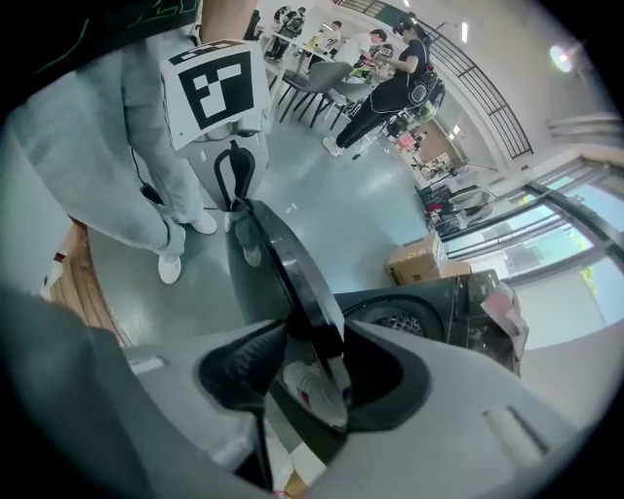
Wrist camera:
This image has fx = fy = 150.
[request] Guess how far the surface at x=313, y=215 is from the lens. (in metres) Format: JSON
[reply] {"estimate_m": 1.107}
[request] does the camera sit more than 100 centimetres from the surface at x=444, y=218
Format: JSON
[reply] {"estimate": true}
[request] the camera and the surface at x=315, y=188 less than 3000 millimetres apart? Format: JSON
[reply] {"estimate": true}
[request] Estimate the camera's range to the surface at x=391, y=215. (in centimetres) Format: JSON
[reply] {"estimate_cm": 174.0}
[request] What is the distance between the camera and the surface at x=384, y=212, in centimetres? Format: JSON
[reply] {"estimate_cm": 167.1}
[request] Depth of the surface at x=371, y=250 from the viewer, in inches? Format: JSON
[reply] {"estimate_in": 51.5}
